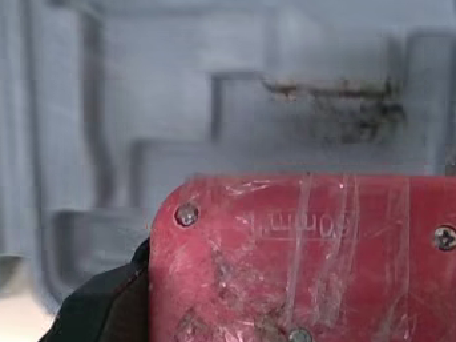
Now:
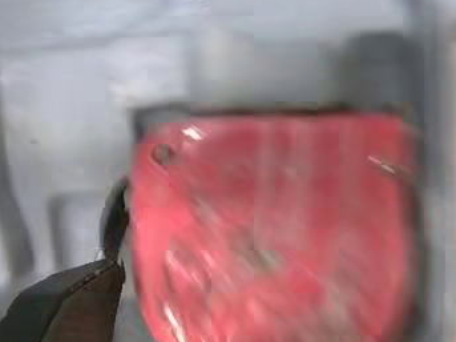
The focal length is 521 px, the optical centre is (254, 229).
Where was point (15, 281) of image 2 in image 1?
[99, 205]
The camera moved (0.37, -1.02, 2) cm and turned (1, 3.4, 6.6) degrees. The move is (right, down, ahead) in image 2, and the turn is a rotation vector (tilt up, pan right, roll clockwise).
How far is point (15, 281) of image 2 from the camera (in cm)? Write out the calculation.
In image 1: (99, 205)
Lens distortion: small
With the camera's turn undone = (99, 205) rotated by (-1, -3.4, -6.6) degrees = (64, 234)
Disparity in x = 64 - 15 = 49 px
Pixels from centre = 64 - 254 = -190 px
Depth = (focal length * move right - pixels from centre * move ahead) / disparity = (521 * 0.37 - (-190) * 2) / 49 = (192.77 - (-380)) / 49 = 572.77 / 49 = 11.7 cm
